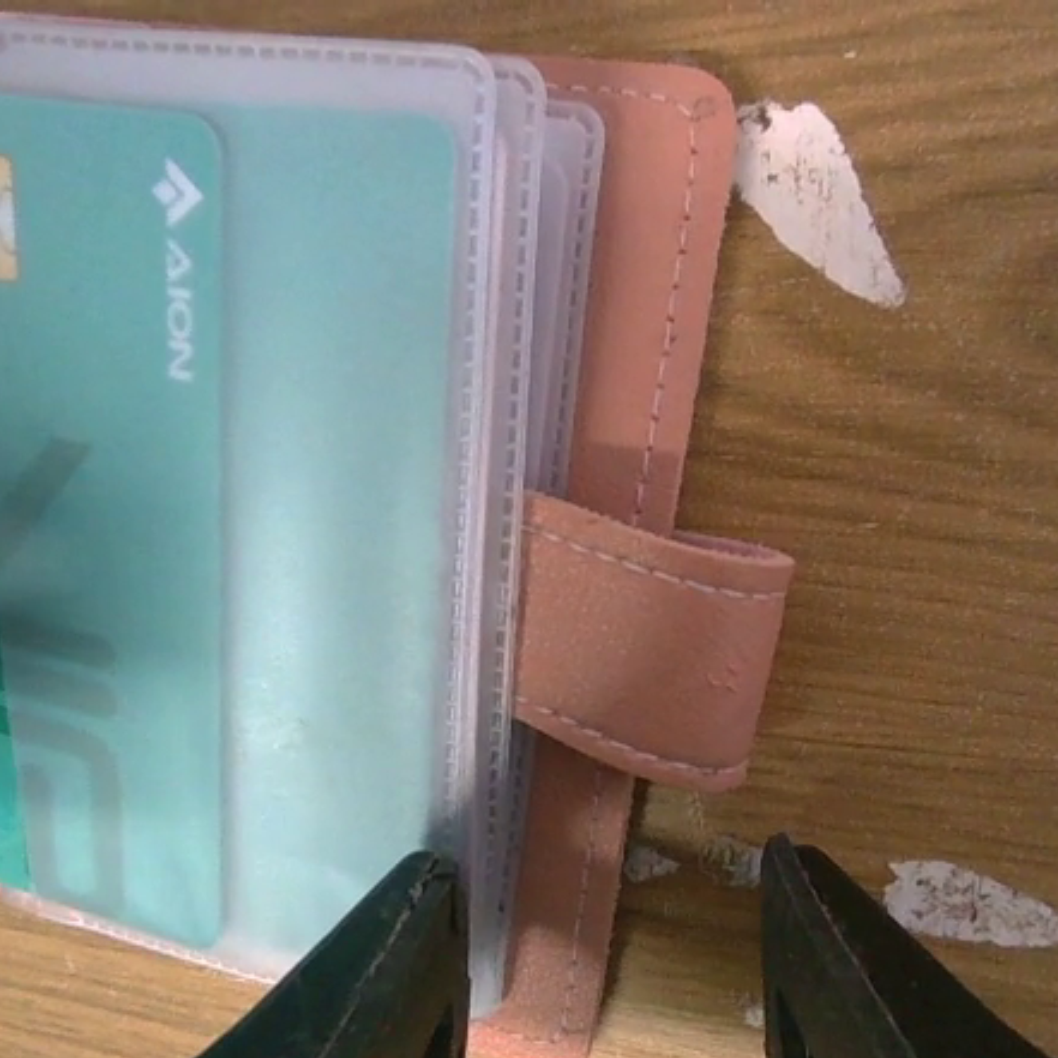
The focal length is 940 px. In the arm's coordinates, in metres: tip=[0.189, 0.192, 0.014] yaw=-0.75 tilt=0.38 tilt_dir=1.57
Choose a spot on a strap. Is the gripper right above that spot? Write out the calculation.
Strap: pixel (646, 646)
Spot straight below the gripper: (623, 886)
Offset right in the image ≈ 0.005 m
Offset up in the image ≈ 0.029 m
Image right, in the arm's axes = (cos(yaw), sin(yaw)) = (cos(-0.75), sin(-0.75)) = (0.732, -0.682)
Image up, in the arm's axes = (-sin(yaw), cos(yaw)) = (0.682, 0.732)
Move = offset right × image right + offset up × image up = 0.005 × (0.732, -0.682) + 0.029 × (0.682, 0.732) = (0.023, 0.018) m
New position = tip + move = (0.189, 0.192) + (0.023, 0.018) = (0.212, 0.210) m
Distance to move = √(0.023² + 0.018²) = 0.029 m
Lined up (within 0.02 m)? 0.029 ≥ 0.02, so no
